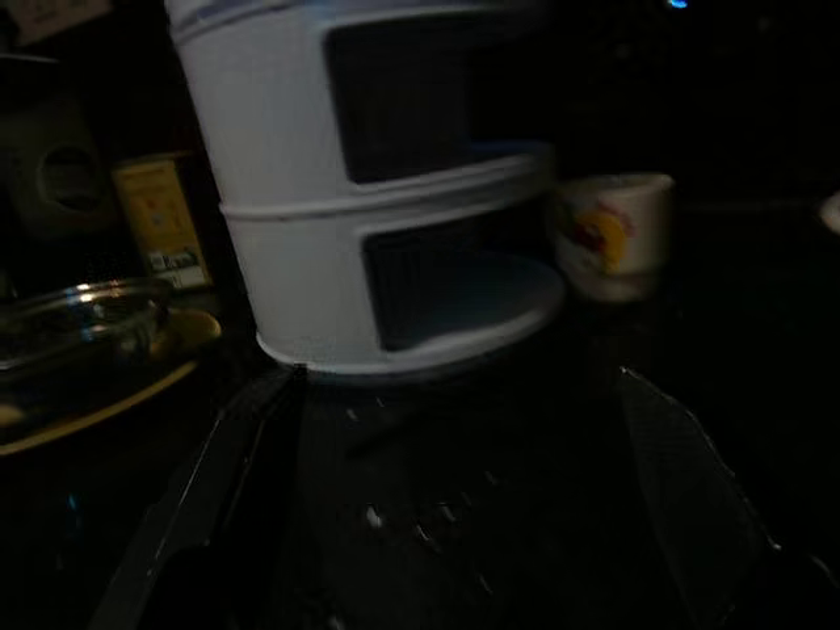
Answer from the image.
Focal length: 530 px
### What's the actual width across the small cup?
about 3.2 in

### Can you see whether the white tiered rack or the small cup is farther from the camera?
the small cup

